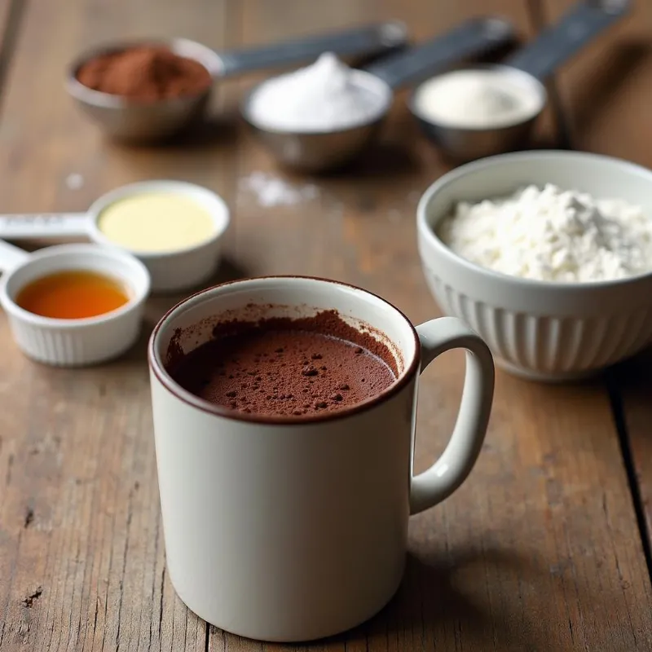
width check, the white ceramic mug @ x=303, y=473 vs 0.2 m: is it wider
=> No
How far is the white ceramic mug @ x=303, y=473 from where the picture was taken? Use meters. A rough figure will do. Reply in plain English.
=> It's about 0.46 m away.
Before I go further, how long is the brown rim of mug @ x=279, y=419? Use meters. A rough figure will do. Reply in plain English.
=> Probably 0.08 m.
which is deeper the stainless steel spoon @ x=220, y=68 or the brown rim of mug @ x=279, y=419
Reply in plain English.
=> The stainless steel spoon, by depth.
